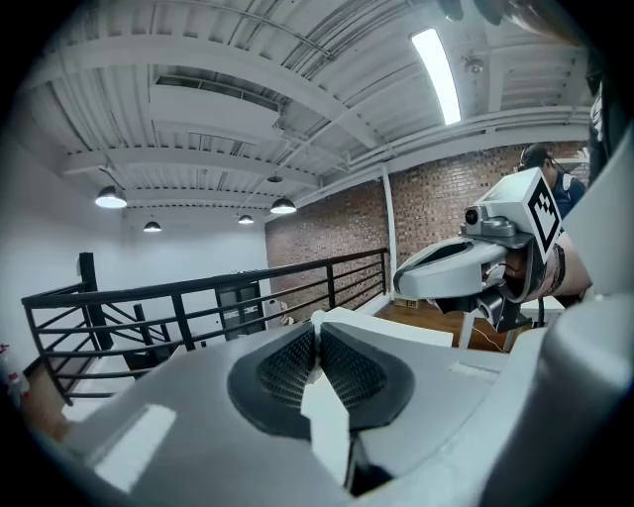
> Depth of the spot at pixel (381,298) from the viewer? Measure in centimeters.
About 267.7 centimeters from the camera.
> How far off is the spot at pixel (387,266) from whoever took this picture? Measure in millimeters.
2930 millimeters or so.
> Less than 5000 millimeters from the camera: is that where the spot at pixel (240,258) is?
No
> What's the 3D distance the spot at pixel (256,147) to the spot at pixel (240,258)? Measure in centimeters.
Best guess: 513.5 centimeters.
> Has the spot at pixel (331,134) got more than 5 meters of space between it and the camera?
No
